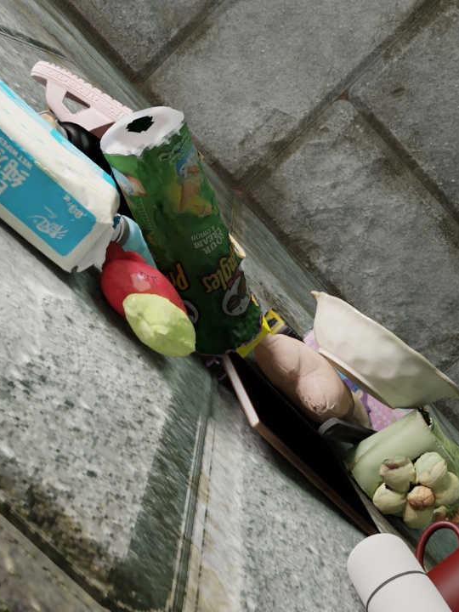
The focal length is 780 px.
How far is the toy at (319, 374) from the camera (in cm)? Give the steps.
Edges: (268, 334), (366, 426)
True size parallel to the image plane ~ 16.5 cm
Size in pixels = sqrt((366 - 268)**2 + (426 - 334)**2) = 134 px
Depth = focal length * true size / size in pixels = 780 * 16.5 / 134 = 96.0 cm
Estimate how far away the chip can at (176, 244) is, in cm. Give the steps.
Edges: (133, 113), (234, 350)
True size parallel to the image plane ~ 22.0 cm
Size in pixels = sqrt((234 - 133)**2 + (350 - 113)**2) = 258 px
Depth = focal length * true size / size in pixels = 780 * 22.0 / 258 = 66.5 cm
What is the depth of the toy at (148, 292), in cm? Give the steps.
Edges: (106, 248), (193, 352)
True size parallel to the image plane ~ 11.0 cm
Size in pixels = sqrt((193 - 106)**2 + (352 - 248)**2) = 136 px
Depth = focal length * true size / size in pixels = 780 * 11.0 / 136 = 63.1 cm
